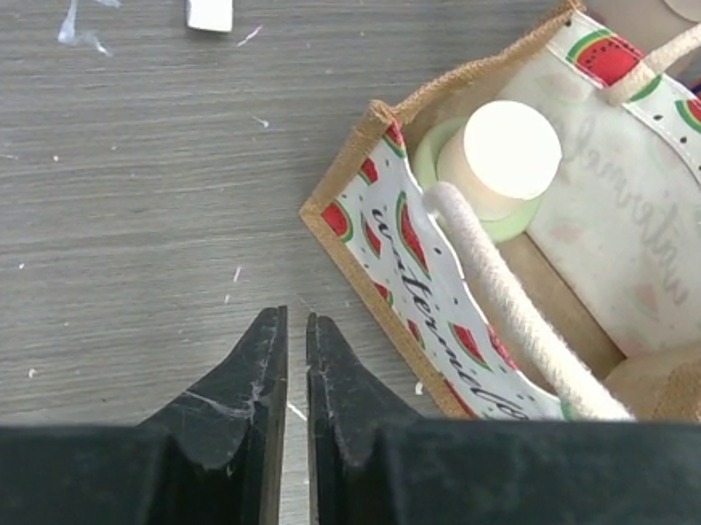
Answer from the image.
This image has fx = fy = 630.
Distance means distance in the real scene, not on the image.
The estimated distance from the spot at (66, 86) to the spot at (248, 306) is 7.5 inches.
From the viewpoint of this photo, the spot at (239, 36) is 17.4 inches away.
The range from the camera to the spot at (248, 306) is 15.6 inches.
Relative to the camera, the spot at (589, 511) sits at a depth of 1.3 inches.
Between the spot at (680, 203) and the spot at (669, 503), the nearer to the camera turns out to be the spot at (669, 503).
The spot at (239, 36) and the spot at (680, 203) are 11.9 inches apart.
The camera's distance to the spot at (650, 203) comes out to 15.1 inches.
